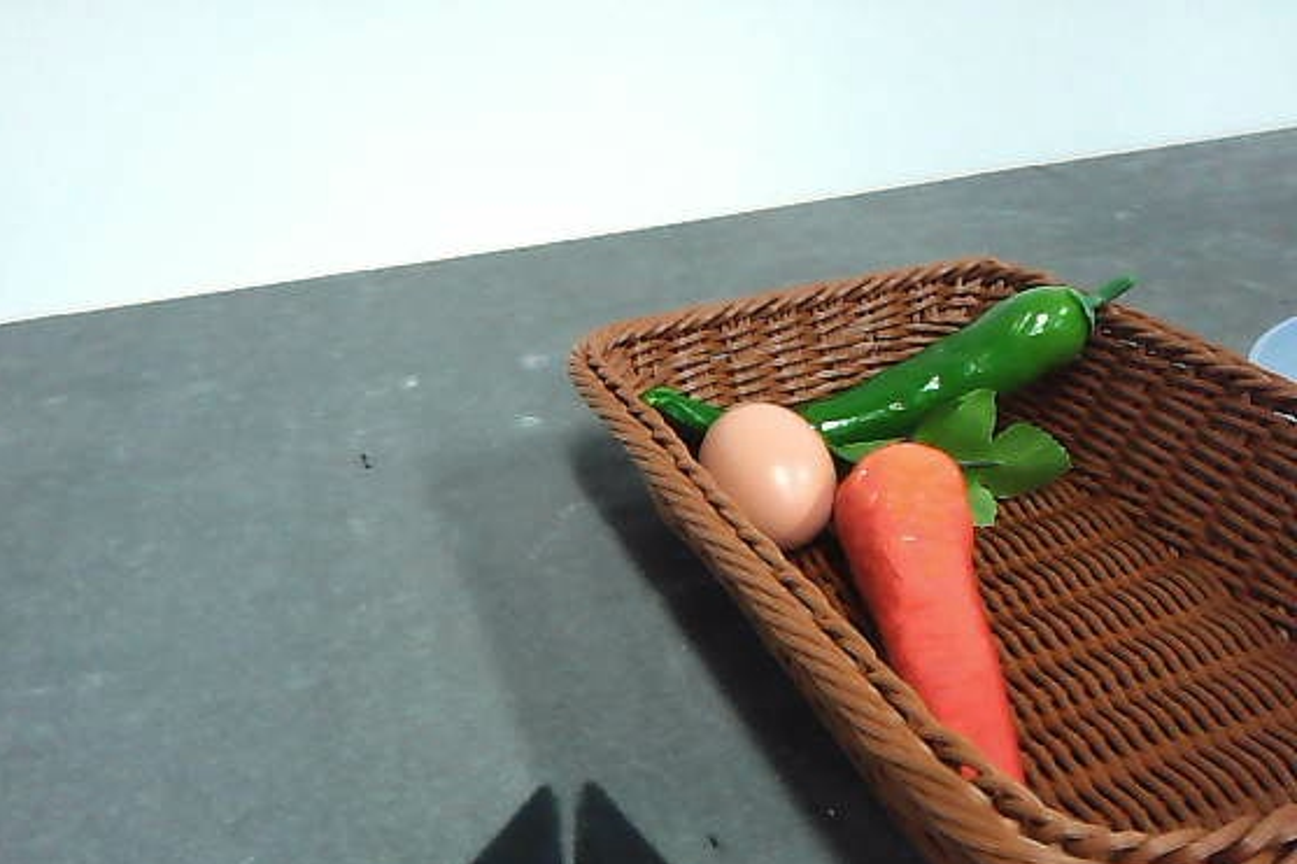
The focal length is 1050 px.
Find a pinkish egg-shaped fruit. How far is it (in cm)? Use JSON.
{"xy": [767, 471], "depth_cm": 34.7}
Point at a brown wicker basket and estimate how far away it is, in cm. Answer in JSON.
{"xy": [1111, 767], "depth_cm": 27.4}
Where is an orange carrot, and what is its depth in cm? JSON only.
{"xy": [927, 595], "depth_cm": 29.0}
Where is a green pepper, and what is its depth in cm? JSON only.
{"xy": [960, 369], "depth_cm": 39.3}
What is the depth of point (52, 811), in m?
0.309
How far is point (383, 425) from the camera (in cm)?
51.2
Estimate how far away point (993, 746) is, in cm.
25.0
